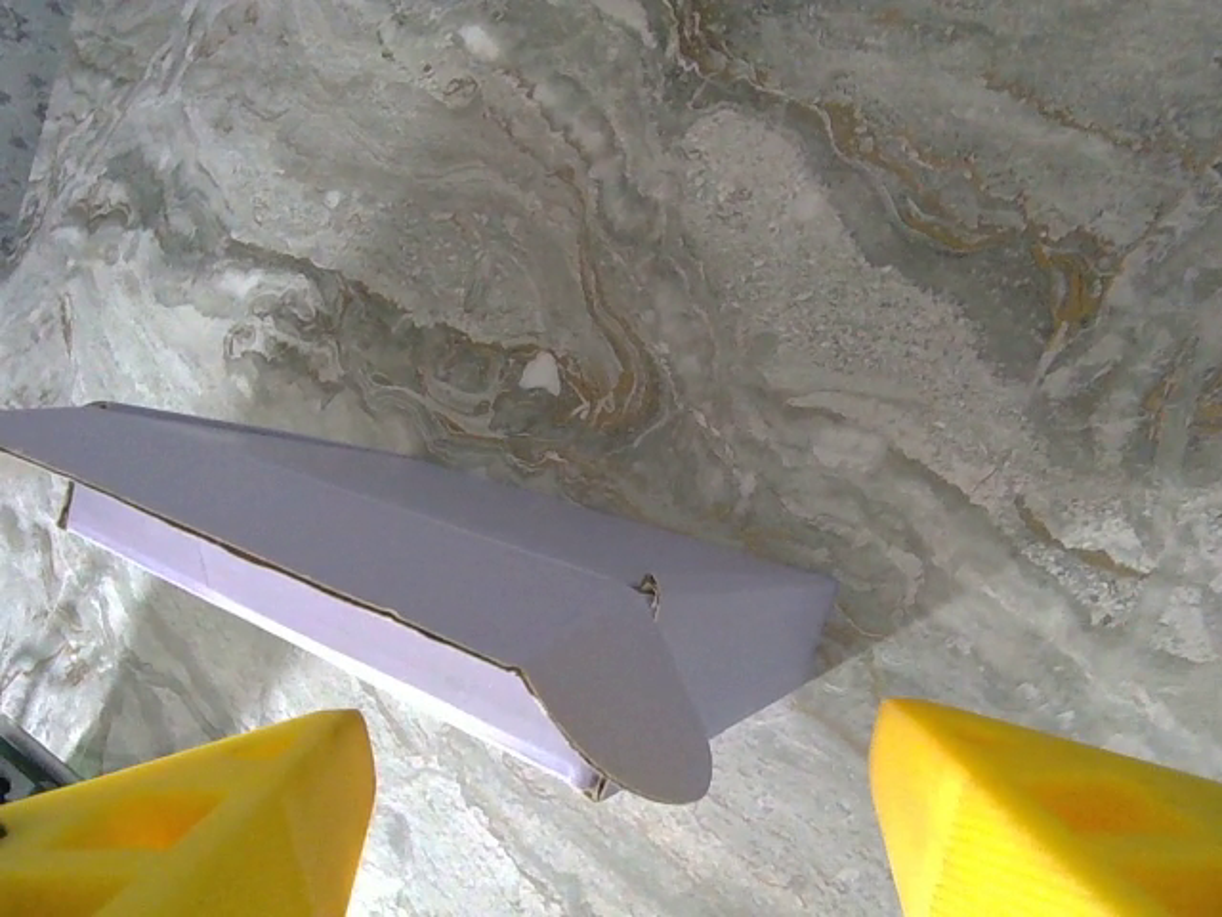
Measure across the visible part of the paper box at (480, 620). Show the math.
Physical size ≈ 21.5 cm
Endpoints: (70, 502), (768, 704)
Apparent size = √((768 - 70)² + (704 - 502)²) = 727 px
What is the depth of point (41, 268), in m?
0.55
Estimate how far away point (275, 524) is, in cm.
15.7
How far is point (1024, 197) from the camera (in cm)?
24.2
